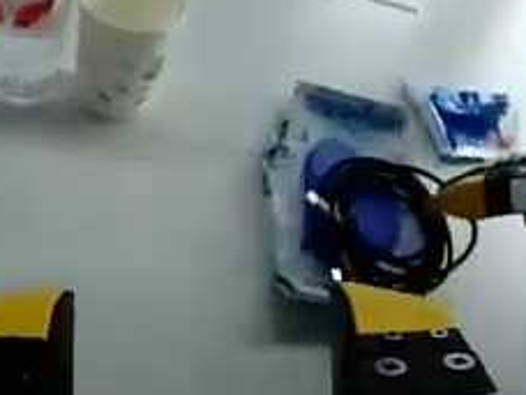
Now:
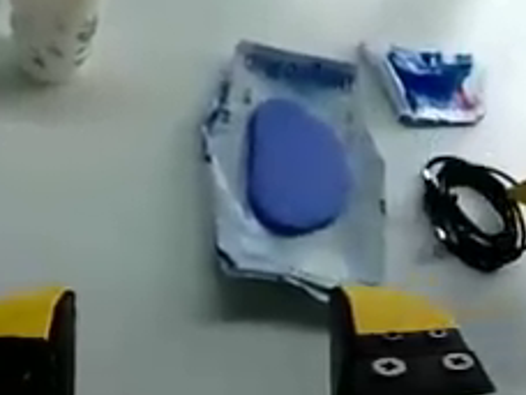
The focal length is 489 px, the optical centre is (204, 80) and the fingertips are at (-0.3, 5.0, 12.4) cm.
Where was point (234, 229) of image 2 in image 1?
[293, 258]
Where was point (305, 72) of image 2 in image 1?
[358, 114]
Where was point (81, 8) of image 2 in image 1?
[150, 48]
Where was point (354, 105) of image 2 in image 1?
[404, 147]
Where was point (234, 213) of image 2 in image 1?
[293, 243]
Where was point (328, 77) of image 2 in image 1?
[380, 120]
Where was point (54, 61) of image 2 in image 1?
[119, 98]
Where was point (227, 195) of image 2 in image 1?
[286, 227]
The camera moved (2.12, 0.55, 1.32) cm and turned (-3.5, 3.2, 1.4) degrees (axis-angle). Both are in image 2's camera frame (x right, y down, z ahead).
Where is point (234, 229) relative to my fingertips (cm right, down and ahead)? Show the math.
Match in image 1: (293, 258)
Lens distortion: too large to triangulate
Estimated depth ~ 25.0 cm
Right of the camera ~ 1.6 cm
Down from the camera ~ 7.9 cm
Offset = (right, down, depth) - fingertips = (1.6, 7.9, 25.0) - (-0.3, 5.0, 12.4) = (1.9, 2.9, 12.6) cm
Between the fingers? no
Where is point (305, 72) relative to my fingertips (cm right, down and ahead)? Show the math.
Match in image 1: (358, 114)
Lens distortion: too large to triangulate
Estimated depth ~ 36.8 cm
Right of the camera = (x - centre x) * depth / focal length = (305 - 204) * 36.8 / 489 = 7.6 cm
Down from the camera = (y - centre y) * depth / focal length = (72 - 80) * 36.8 / 489 = -0.6 cm
Offset = (right, down, depth) - fingertips = (7.6, -0.6, 36.8) - (-0.3, 5.0, 12.4) = (7.9, -5.6, 24.4) cm
Between the fingers? no
